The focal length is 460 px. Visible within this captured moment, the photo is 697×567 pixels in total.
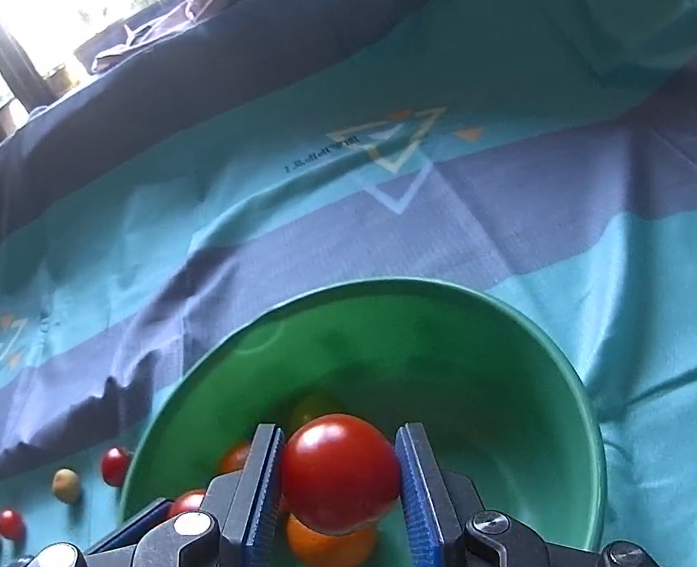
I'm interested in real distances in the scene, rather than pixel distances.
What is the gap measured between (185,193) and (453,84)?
34.5cm

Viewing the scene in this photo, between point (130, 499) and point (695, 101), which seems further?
point (695, 101)

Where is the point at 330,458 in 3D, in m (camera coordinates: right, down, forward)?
(-0.004, 0.041, 0.104)

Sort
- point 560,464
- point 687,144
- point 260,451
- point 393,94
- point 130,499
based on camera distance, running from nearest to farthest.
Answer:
point 260,451 → point 560,464 → point 130,499 → point 687,144 → point 393,94

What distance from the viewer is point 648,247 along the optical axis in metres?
0.274

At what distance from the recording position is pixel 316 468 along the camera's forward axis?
0.340 ft

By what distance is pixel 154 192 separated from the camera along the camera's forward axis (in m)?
0.538

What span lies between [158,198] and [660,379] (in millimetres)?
546

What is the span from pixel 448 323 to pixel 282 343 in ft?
0.295

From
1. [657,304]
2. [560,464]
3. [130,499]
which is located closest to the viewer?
[560,464]

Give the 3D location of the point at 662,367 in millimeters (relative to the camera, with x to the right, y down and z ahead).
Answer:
(179, 44, 215)

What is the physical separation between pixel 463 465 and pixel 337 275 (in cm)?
18.5

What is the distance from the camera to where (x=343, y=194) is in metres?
0.427

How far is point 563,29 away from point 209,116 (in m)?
0.448

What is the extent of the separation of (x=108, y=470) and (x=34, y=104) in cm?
118.9

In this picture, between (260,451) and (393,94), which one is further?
(393,94)

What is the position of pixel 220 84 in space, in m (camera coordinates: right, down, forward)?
(-0.164, -0.261, 0.546)

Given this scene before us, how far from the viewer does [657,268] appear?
264 millimetres

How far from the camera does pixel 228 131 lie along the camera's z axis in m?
0.549

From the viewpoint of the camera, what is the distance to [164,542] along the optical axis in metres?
0.069

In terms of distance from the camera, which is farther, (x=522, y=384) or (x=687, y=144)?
(x=687, y=144)

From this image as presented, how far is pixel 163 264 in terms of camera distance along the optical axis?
0.467m

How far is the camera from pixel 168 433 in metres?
0.214
